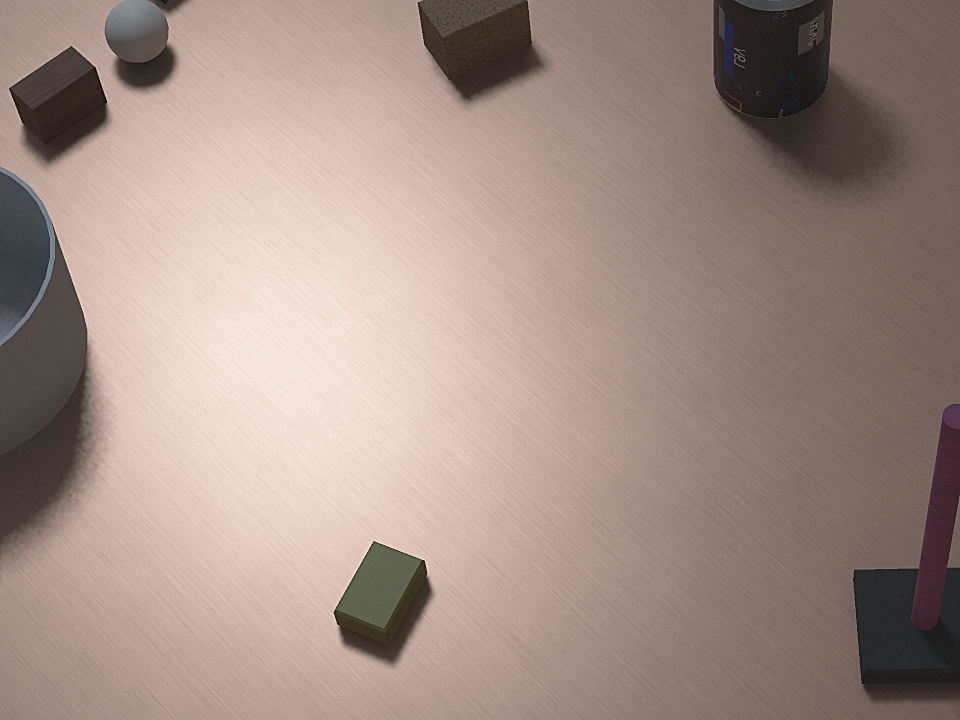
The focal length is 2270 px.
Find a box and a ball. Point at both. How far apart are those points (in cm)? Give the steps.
Box: pixel (473, 31), depth: about 147.8 cm
Ball: pixel (136, 30), depth: about 150.3 cm
Difference across the image: about 22.4 cm
Depth difference = 150.3 - 147.8 = 2.5 cm
Distance = sqrt(difference across the image^2 + depth difference^2) = sqrt(22.4^2 + 2.5^2) = 22.5 cm
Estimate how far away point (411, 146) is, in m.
1.48
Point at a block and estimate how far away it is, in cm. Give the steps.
Location: (380, 592)
Edge pixels: (358, 632), (402, 552)
Size in the image = sqrt((402 - 358)^2 + (632 - 552)^2) = 91 px
True size: about 5.2 cm
Distance from the camera = focal length * true size / size in the image = 2270 * 5.2 / 91 = 129.7 cm
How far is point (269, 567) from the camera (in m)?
1.31
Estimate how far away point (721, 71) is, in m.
1.45
